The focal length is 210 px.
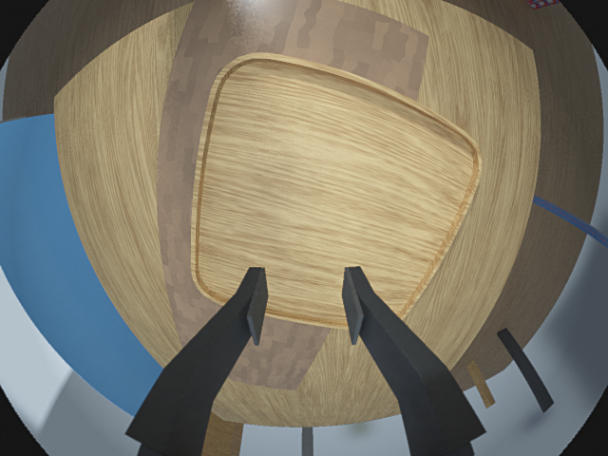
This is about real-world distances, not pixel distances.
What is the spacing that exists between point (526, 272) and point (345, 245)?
2.51 metres

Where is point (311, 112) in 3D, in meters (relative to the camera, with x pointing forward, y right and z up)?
(0.156, 0.006, 0.094)

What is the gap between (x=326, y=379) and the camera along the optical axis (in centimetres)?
33.4

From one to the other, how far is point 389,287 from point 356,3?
0.996 feet

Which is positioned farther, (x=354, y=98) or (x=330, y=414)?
(x=330, y=414)

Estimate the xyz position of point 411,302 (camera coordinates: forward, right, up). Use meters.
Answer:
(0.232, 0.135, -0.093)

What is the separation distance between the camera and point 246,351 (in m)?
0.29

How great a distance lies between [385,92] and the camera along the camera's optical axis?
13.8 cm

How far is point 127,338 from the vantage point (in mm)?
363

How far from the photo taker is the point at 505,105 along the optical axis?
138mm

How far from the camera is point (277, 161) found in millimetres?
173

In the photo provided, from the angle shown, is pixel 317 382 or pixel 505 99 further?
pixel 317 382

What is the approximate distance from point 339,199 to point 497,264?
28.2 cm

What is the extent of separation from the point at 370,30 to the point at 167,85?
19.3 cm

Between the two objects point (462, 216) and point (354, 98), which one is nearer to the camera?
point (354, 98)

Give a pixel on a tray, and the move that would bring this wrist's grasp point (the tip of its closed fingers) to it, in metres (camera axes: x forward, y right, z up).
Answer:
(323, 187), offset (0.060, 0.016, 0.067)

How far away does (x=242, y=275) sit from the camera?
22.1 centimetres

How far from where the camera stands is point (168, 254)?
0.21 m
